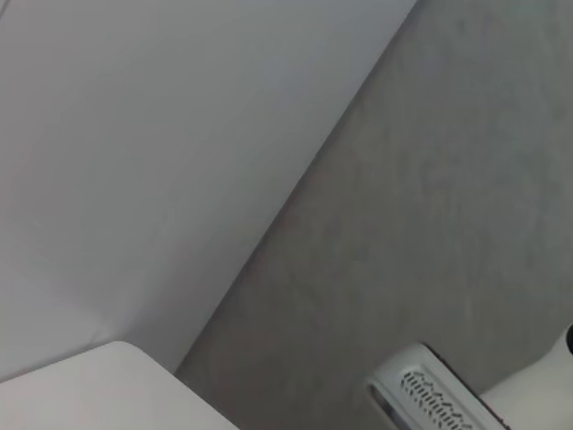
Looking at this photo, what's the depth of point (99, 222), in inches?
26.5 inches.
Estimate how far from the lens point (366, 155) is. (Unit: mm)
1152 millimetres.
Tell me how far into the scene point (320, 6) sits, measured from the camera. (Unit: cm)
80.6 centimetres.
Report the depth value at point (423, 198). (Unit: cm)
113.8 centimetres.
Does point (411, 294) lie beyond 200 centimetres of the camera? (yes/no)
No.
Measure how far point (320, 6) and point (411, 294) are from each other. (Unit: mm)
480 millimetres.
